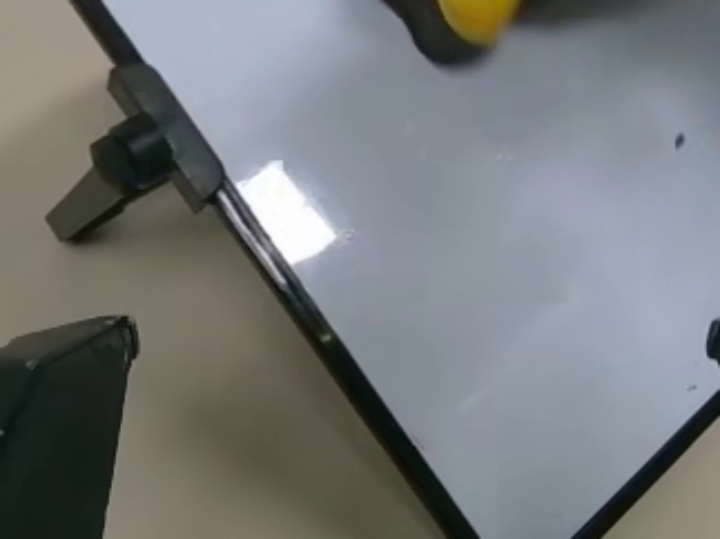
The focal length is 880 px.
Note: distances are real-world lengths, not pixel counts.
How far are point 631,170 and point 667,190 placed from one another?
0.01 m

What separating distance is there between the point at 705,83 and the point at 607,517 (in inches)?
4.78

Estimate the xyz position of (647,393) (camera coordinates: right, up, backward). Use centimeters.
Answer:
(6.9, -3.0, -21.0)

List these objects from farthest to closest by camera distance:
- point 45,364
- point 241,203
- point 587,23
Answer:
point 587,23 → point 241,203 → point 45,364

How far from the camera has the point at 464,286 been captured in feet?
0.66

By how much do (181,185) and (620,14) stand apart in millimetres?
130

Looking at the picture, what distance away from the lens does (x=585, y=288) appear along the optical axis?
212mm

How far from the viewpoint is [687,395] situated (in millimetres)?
214

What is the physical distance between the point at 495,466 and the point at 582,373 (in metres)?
0.03

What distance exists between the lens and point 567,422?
20.1 cm

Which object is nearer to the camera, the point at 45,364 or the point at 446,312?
the point at 45,364

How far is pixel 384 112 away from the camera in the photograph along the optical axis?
8.02 inches

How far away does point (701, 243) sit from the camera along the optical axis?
0.743 ft

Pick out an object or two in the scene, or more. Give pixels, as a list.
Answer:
- side knob (99, 179)

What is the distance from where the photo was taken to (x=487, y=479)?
191 millimetres

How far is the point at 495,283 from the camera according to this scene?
0.669 feet

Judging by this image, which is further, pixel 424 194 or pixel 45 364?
pixel 424 194

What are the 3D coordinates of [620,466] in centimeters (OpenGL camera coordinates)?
(6.0, -4.6, -20.2)
